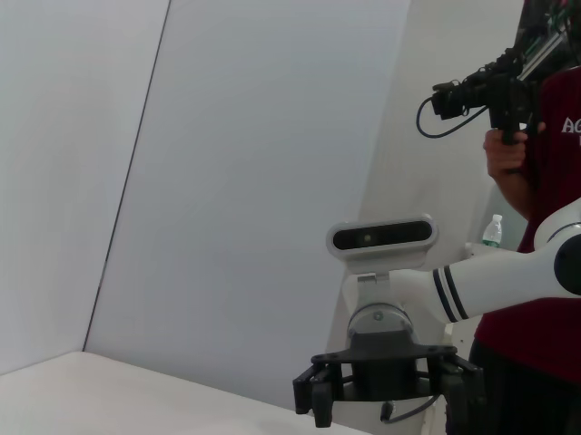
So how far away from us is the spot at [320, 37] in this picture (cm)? Somewhere near 93.2 cm.
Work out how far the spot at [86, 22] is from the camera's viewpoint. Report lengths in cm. It's about 72.1 cm away.
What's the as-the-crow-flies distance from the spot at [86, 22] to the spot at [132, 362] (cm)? The distance is about 53.0 cm.
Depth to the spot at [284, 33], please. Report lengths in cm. It's about 93.4 cm away.
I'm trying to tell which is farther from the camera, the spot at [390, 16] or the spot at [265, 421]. The spot at [390, 16], by depth.
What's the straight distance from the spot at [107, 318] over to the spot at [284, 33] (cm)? Close to 56.1 cm.
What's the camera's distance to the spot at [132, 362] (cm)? Close to 91.7 cm.
